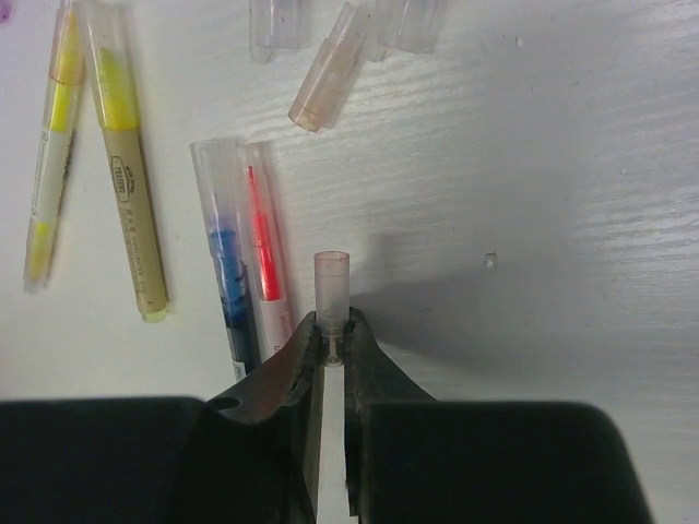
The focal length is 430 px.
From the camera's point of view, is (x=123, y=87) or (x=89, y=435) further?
(x=123, y=87)

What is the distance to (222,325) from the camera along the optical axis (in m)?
0.18

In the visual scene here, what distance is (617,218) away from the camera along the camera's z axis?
10.2cm

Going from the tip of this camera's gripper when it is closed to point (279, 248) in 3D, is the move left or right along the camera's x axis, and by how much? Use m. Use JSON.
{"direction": "left", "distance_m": 0.019}

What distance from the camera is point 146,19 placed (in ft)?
0.44

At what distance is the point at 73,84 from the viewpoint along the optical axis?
0.15 metres

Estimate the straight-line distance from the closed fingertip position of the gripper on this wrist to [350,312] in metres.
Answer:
0.009

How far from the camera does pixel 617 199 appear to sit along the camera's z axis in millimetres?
101

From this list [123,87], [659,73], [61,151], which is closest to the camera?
[659,73]

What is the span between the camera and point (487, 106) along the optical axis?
104 mm

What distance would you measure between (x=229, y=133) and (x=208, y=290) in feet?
0.21

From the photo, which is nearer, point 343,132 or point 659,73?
point 659,73

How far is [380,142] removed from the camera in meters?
0.12

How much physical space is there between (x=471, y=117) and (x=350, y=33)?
3.8 cm

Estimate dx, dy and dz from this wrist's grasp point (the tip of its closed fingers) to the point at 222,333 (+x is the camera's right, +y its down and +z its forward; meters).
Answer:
(-0.048, 0.009, 0.029)

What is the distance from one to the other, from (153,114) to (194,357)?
10.4cm

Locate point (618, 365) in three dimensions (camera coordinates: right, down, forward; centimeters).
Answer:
(7.3, 2.7, 11.6)

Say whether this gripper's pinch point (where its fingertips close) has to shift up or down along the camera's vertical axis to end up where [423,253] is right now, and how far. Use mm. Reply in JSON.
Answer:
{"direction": "up", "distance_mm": 22}

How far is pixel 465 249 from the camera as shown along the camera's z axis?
0.12m

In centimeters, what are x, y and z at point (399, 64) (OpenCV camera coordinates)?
(1.2, -5.1, 10.9)

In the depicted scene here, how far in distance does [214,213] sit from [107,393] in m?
0.15

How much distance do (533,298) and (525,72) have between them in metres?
0.06

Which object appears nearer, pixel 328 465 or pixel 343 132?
pixel 343 132

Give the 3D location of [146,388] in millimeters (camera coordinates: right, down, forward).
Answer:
(-105, 63, 220)

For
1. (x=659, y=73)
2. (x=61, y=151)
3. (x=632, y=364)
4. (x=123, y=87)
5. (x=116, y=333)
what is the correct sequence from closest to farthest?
(x=659, y=73), (x=632, y=364), (x=123, y=87), (x=61, y=151), (x=116, y=333)

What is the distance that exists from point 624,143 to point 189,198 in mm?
135

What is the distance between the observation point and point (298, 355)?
0.10 metres
